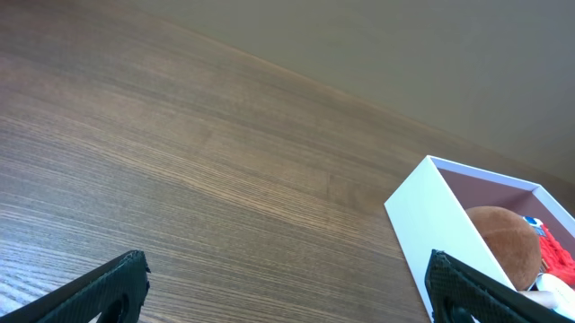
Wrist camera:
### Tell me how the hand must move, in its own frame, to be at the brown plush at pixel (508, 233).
226 mm to the right, 124 mm down, 163 mm forward

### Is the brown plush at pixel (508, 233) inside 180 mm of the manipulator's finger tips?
no

